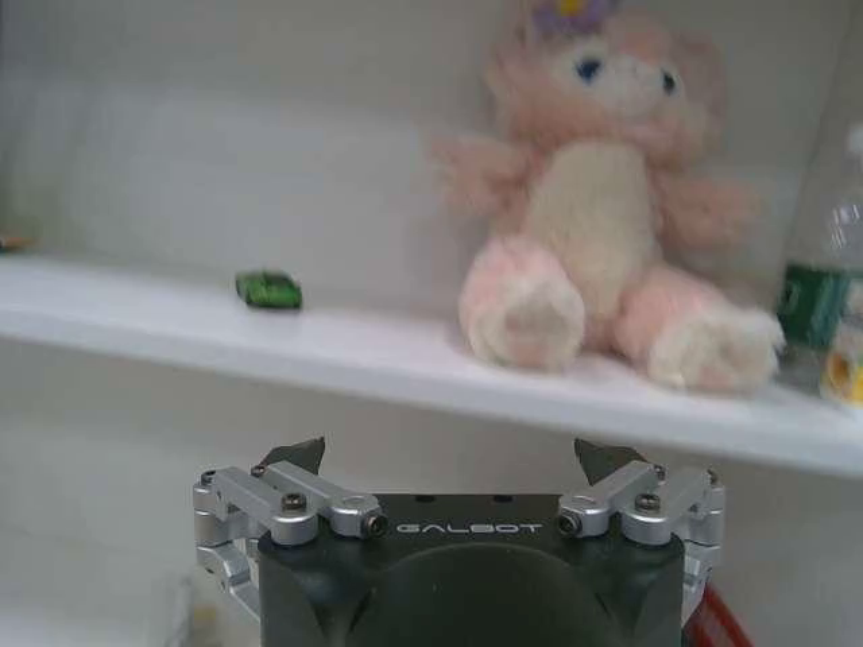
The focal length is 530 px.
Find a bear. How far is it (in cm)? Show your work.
Pixel: (593, 217)
Edge pixels: (572, 36), (626, 359)
Apparent size = sqrt((626 - 572)^2 + (359 - 36)^2) = 327 px
Real size: about 24.2 cm
Depth = focal length * real size / apparent size = 530 * 24.2 / 327 = 39.2 cm
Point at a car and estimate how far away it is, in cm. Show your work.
Pixel: (267, 289)
Edge pixels: (236, 290), (301, 290)
Apparent size = 301 - 236 = 65 px
Real size: about 4.9 cm
Depth = focal length * real size / apparent size = 530 * 4.9 / 65 = 40.0 cm
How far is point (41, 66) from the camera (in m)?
0.508
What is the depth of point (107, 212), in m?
0.532
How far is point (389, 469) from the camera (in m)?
0.563
